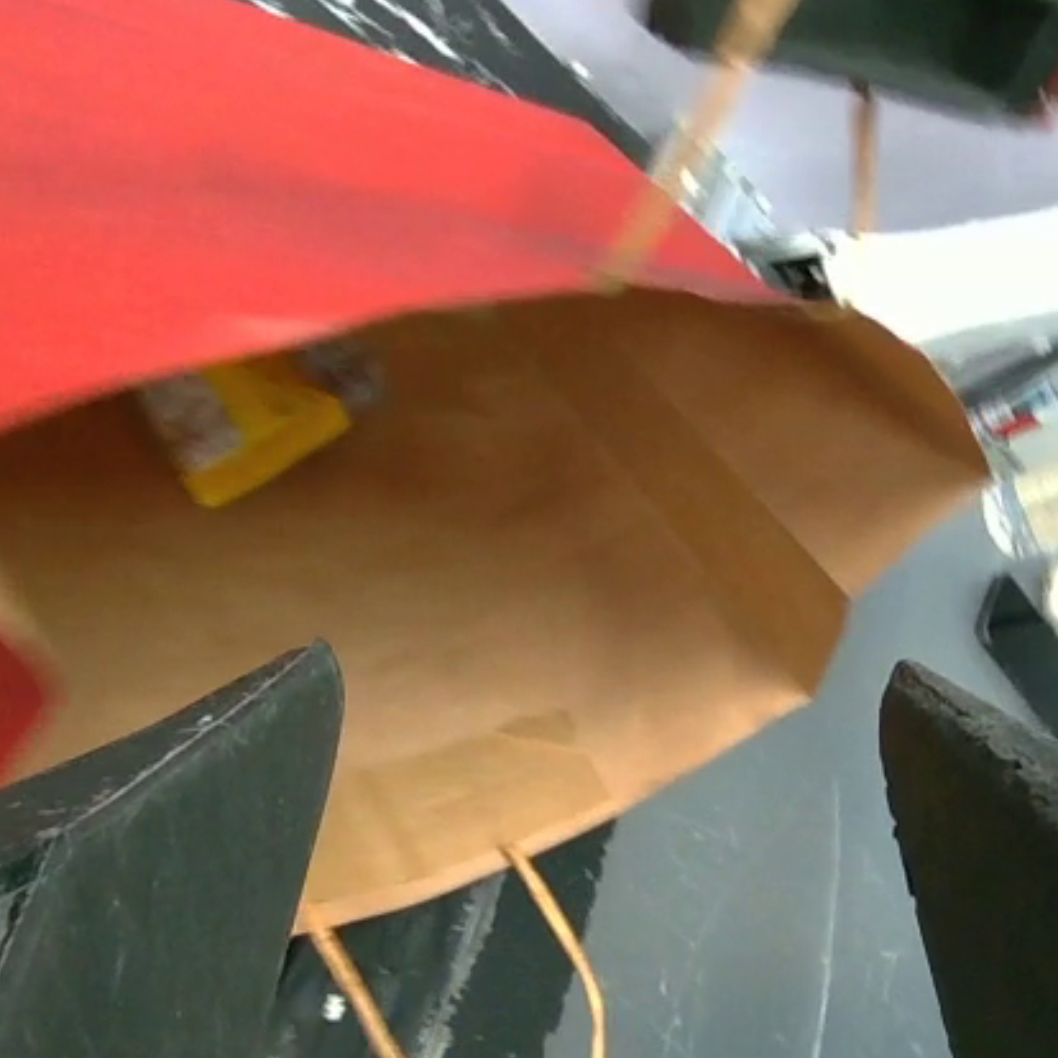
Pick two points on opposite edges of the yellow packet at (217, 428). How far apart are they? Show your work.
Real size ≈ 5.8 cm
Edge pixels: (170, 454), (305, 381)
Apparent size = √((305 − 170)² + (454 − 381)²) = 153 px
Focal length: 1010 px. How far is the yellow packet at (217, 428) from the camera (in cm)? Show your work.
Distance from the camera = focal length × real size / apparent size = 1010 × 5.8 / 153 = 38.3 cm
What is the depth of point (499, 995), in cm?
39.0
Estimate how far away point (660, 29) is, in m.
0.159
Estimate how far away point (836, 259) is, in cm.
44.8
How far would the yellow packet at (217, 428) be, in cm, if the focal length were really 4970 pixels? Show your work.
Distance from the camera = focal length × real size / apparent size = 4970 × 5.8 / 153 = 188.4 cm
